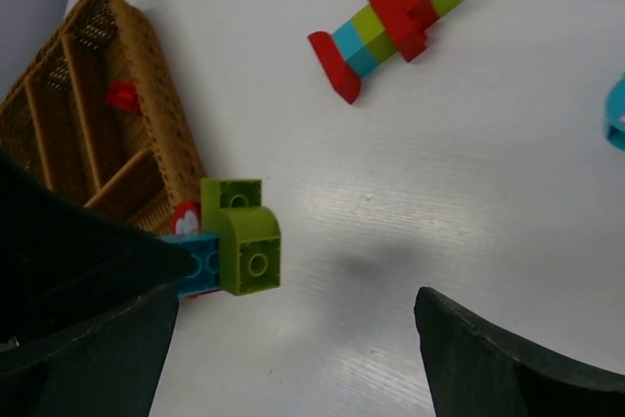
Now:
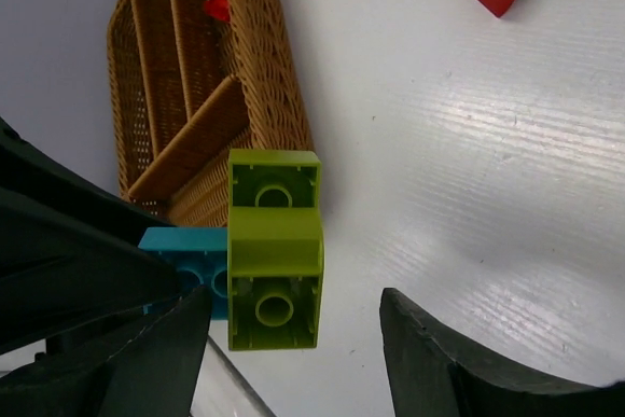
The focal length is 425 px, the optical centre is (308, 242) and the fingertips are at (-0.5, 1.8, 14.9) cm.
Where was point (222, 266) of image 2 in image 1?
[212, 251]
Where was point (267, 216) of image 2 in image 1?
[241, 210]
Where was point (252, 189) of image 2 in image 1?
[228, 196]
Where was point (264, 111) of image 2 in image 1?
[177, 175]
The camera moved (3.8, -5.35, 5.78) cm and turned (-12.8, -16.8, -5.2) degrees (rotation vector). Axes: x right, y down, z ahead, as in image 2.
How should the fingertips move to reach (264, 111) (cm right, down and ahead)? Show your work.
Same point in image 1: (177, 175)
Lens distortion: small
With the camera's turn undone = (177, 175) rotated by (12.8, 16.8, 5.2) degrees = (313, 71)
Shift in x = 313 - 264 = 49 px
Pixels from centre = 313 - 308 = 5 px
Depth = (focal length * move right - pixels from centre * move ahead) / shift = (425 * 3.8 - 5 * 5.78) / 49 = (1615 - 28.9) / 49 = 1586.1 / 49 = 32.4 cm
Right of the camera = (x - centre x) * depth / focal length = (264 - 308) * 32.4 / 425 = -3.4 cm
Down from the camera = (y - centre y) * depth / focal length = (111 - 242) * 32.4 / 425 = -10.0 cm
Offset = (right, down, depth) - fingertips = (-3.4, -10.0, 32.4) - (-0.5, 1.8, 14.9) = (-2.9, -11.8, 17.5) cm
Between the fingers? no
